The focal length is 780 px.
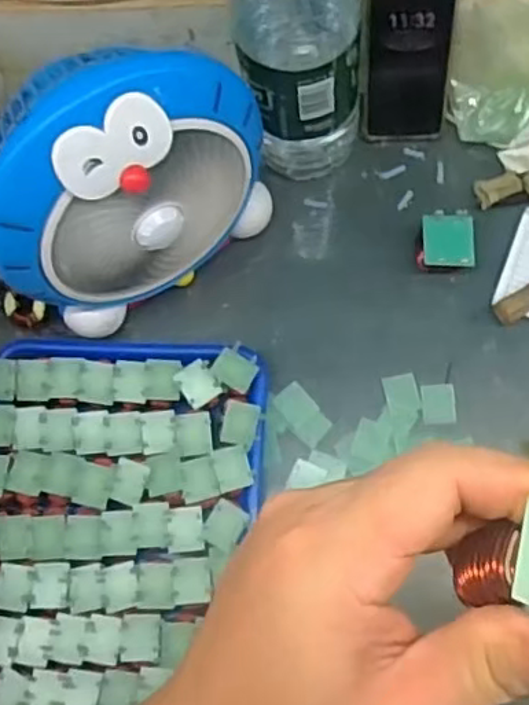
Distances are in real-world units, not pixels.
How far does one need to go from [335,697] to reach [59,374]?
1.767 feet

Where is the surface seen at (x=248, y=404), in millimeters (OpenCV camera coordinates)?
(-14, 45, 678)

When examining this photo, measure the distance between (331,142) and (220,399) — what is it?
0.285 meters

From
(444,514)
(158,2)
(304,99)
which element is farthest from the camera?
(158,2)

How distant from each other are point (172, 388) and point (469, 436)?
0.270 metres

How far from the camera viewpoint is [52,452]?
685 mm

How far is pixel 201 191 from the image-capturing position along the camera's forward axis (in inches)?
25.47

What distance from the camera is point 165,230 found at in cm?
62.9

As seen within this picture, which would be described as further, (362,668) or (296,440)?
(296,440)

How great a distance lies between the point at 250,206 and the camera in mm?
716

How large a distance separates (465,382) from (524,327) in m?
0.075

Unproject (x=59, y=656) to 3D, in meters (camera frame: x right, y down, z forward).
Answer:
(-0.163, 0.243, 0.636)

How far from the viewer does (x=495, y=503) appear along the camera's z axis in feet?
0.668

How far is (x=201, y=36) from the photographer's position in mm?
731

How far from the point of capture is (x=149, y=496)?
2.187 ft

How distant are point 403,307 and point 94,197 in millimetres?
321

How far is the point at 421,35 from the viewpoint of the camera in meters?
0.695

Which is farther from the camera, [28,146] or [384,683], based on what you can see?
[28,146]

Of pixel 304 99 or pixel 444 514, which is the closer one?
pixel 444 514

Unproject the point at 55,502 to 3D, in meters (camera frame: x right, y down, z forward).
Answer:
(-0.181, 0.130, 0.692)

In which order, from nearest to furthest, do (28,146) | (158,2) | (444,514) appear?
(444,514) → (28,146) → (158,2)

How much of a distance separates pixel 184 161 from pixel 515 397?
36.1 centimetres

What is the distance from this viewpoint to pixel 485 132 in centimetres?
75.7
